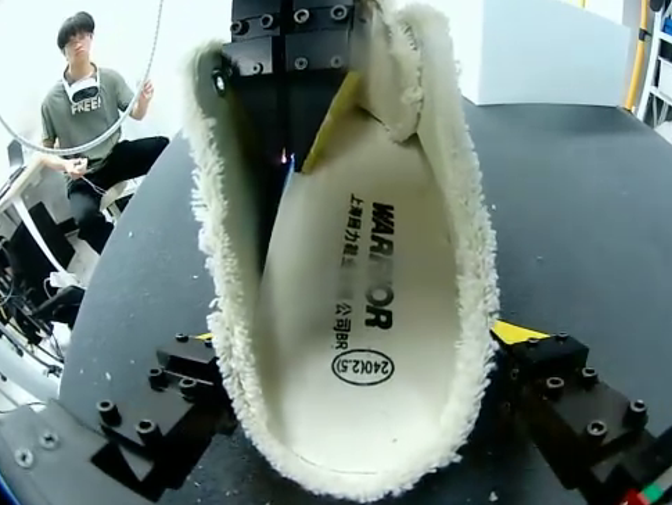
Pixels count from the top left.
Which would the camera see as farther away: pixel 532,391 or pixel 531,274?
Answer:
Pixel 531,274
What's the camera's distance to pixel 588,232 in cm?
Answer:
13.1 centimetres
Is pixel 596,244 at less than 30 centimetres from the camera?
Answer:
Yep
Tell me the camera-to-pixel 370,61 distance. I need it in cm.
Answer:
8.1 centimetres
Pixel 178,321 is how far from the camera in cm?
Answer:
14.0 centimetres
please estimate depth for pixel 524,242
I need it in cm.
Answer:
13.9 centimetres
